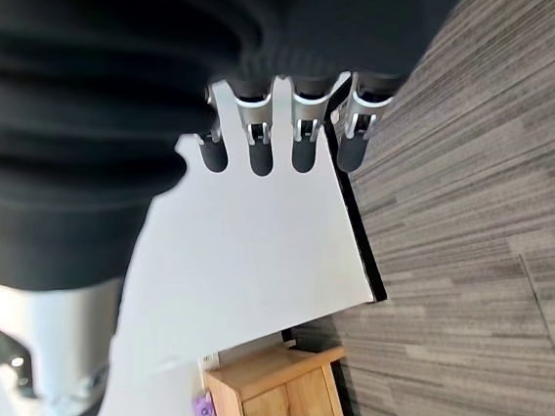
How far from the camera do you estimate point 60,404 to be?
0.078 m

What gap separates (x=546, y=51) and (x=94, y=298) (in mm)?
690

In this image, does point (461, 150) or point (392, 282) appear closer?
point (461, 150)

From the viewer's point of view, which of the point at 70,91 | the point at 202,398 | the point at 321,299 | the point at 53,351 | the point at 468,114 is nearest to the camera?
the point at 70,91

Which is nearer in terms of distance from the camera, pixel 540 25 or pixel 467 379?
pixel 540 25

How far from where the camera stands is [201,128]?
7.2cm

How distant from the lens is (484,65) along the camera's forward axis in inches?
22.90

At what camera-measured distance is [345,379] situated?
92.0 cm

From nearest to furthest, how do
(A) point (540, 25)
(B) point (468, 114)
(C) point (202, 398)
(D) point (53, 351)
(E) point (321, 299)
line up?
(D) point (53, 351) < (A) point (540, 25) < (B) point (468, 114) < (E) point (321, 299) < (C) point (202, 398)

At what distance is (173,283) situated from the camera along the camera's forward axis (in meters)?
0.567

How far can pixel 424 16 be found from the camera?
6.8cm

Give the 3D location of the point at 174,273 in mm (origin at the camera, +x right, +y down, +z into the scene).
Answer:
(-197, 126, 572)

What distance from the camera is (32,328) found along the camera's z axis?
71 millimetres

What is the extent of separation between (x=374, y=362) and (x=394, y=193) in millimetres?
458

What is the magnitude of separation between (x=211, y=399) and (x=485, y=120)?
96.4 centimetres

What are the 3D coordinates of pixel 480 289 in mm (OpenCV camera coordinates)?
(397, 161, 627)

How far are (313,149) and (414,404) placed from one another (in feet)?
2.752

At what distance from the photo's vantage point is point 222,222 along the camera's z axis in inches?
25.33

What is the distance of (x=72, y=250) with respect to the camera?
0.224 ft

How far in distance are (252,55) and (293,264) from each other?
0.660 m

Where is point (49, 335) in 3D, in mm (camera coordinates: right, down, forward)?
(-57, 32, 73)

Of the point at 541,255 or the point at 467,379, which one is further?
the point at 467,379

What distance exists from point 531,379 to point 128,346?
2.366 ft
